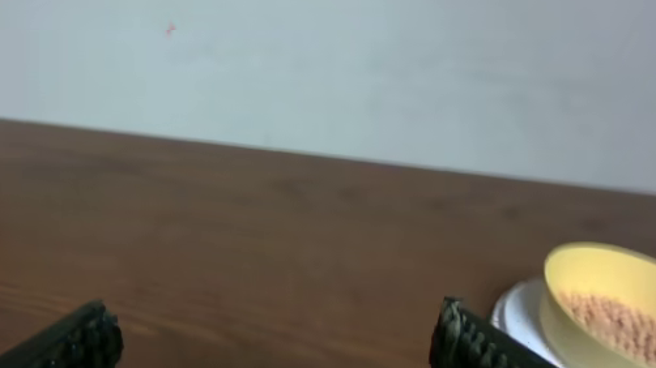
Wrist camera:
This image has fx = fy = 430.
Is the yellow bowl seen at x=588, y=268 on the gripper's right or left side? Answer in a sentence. The yellow bowl seen at x=588, y=268 lies to the gripper's right.
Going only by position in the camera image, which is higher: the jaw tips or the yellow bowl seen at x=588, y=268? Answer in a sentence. In the camera image, the yellow bowl seen at x=588, y=268 appears higher than the jaw tips.
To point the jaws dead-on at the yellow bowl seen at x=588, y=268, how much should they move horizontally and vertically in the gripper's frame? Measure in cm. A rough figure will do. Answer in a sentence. The in-plane displacement from the gripper axis to the yellow bowl seen at x=588, y=268 amounts to 24 centimetres to the right and 14 centimetres down.
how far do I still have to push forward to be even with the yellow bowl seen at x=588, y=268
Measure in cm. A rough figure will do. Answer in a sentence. The axial distance from the jaws to the yellow bowl seen at x=588, y=268 is 20 centimetres.
